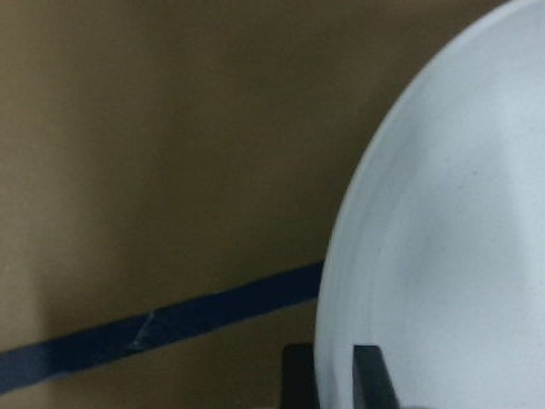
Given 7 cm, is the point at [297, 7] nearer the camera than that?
no
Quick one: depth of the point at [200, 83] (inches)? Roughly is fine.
6 in
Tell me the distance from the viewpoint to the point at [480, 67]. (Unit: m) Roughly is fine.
0.17 m
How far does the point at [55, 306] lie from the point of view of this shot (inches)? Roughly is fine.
6 in
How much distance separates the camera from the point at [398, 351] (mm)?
183 mm
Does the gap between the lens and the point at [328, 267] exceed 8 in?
no
